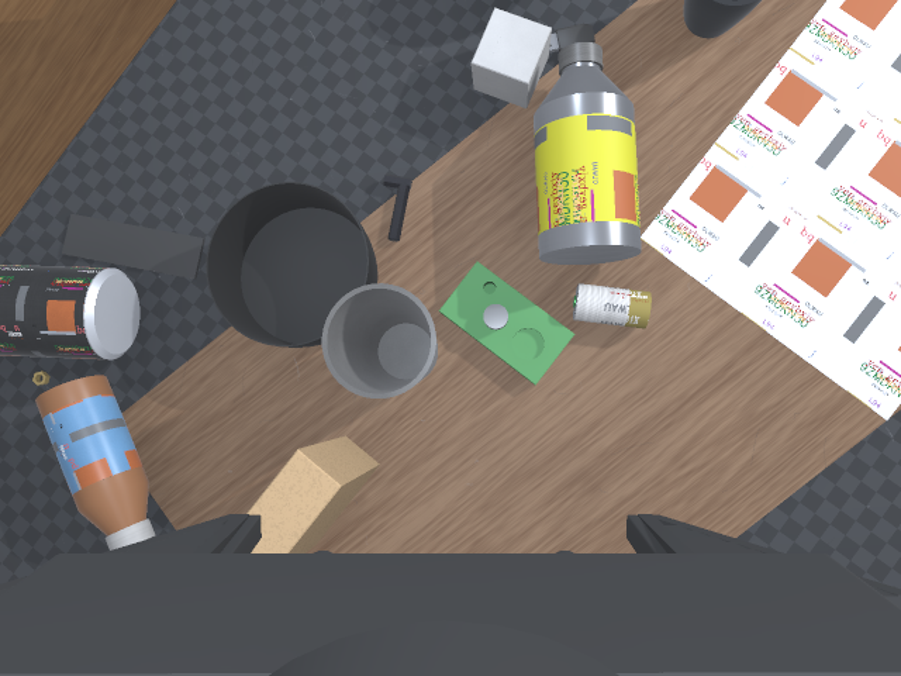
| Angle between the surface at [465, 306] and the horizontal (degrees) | 0 |
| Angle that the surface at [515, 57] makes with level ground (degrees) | 0 |
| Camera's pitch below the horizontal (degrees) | 83 |
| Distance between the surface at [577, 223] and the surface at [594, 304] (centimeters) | 6.4 |
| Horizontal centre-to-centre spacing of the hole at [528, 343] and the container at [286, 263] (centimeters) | 17.0 |
